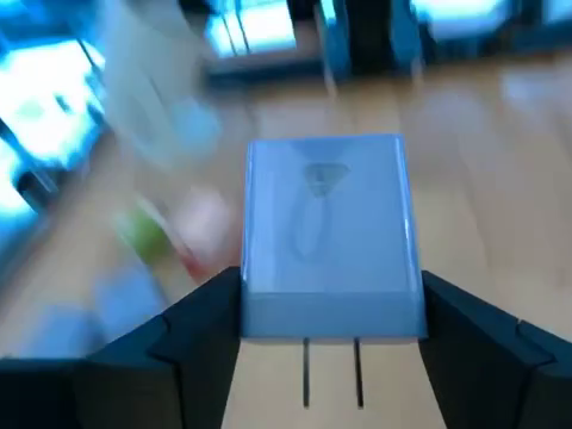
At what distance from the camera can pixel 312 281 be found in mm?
95

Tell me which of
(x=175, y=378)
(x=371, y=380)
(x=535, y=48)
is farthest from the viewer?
(x=535, y=48)

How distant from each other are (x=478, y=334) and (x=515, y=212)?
0.28 meters

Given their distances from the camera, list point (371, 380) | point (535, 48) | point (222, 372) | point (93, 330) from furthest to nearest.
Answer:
point (535, 48) > point (93, 330) > point (371, 380) > point (222, 372)

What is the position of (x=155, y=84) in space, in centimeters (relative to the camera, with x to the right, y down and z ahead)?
(-13.0, -13.0, 38.6)

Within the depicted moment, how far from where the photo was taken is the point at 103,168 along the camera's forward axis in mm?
462

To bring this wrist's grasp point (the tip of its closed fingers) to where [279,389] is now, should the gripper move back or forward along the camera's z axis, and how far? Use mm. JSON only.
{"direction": "forward", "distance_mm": 139}

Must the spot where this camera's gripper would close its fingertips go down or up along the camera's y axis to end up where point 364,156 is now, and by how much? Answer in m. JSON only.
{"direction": "up", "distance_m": 0.036}

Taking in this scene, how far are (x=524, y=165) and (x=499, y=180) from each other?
0.03 m

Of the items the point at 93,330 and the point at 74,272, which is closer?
the point at 93,330

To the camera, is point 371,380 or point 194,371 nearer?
point 194,371

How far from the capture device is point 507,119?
15.13 inches

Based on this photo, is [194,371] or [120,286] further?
[120,286]

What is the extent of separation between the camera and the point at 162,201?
1.320 feet

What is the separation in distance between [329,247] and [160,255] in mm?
282

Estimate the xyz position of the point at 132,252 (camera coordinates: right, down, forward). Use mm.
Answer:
(-142, 35, 359)

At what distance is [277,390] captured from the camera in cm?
24.8

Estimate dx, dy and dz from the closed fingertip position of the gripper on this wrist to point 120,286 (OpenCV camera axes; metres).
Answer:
(-0.135, 0.034, 0.180)

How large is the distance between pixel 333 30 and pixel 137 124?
288 mm

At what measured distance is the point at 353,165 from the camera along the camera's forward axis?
106 millimetres

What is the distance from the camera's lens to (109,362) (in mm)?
56

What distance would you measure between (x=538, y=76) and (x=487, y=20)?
4.08 inches

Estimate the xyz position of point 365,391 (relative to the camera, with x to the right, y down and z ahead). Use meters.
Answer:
(0.049, 0.110, 0.237)

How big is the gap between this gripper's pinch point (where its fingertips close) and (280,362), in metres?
0.17

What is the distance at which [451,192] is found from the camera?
0.33m

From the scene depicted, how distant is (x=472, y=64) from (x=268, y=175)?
0.46 m

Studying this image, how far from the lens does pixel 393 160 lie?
10.5 centimetres
